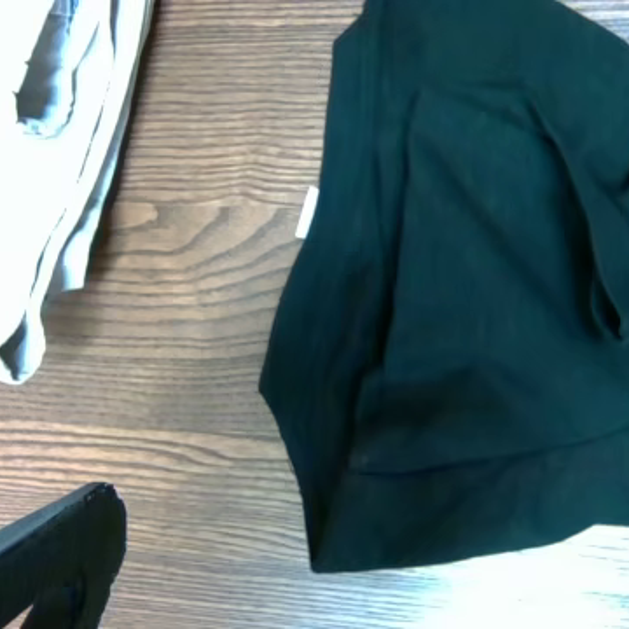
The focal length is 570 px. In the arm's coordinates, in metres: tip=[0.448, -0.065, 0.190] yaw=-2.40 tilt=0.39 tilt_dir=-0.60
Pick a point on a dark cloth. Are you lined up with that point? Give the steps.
Dark cloth: at (615, 317)
Spot straight below the gripper: (432, 355)
Offset right in the picture ≈ 0.088 m
Offset up in the picture ≈ 0.020 m
Picture right, in the arm's axes = (cos(yaw), sin(yaw)) = (cos(-2.40), sin(-2.40)) = (-0.737, -0.675)
Picture up, in the arm's axes = (-sin(yaw), cos(yaw)) = (0.675, -0.737)
Move = offset right × picture right + offset up × picture up = 0.088 × (-0.737, -0.675) + 0.020 × (0.675, -0.737) = (-0.051, -0.074) m
Goal = tip + move = (0.448, -0.065) + (-0.051, -0.074) = (0.397, -0.139) m
Length of the move = √((-0.051)² + (-0.074)²) = 0.090 m
Lined up (within 0.02 m)? 0.090 ≥ 0.02, so no
